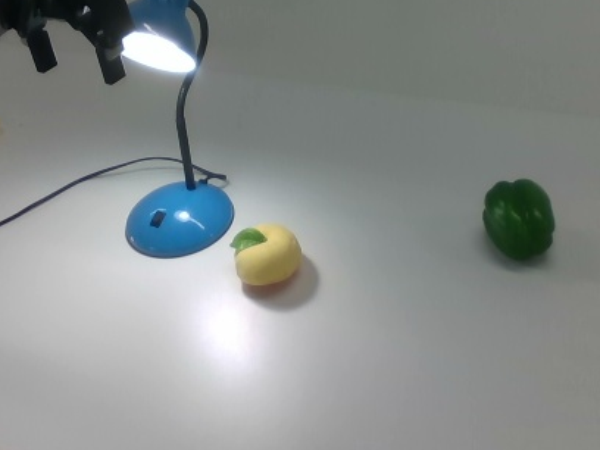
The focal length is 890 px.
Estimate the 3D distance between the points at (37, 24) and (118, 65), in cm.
10.6
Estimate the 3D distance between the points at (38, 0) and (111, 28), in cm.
8.6
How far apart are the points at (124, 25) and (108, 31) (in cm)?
1.8
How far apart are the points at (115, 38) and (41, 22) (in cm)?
11.8
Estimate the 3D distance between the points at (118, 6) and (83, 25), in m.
0.037
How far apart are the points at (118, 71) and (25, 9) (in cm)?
10.3
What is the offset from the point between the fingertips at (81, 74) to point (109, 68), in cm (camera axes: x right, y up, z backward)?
3.5, 0.3, 3.9
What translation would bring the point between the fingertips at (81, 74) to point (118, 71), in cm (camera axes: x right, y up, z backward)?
4.3, 0.1, 3.8
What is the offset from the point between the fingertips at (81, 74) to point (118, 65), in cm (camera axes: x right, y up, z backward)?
4.3, 0.6, 3.9
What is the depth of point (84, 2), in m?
0.801
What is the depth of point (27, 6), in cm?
81.4
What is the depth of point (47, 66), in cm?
87.1
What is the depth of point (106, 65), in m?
0.808
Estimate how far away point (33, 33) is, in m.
0.851
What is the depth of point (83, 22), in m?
0.788
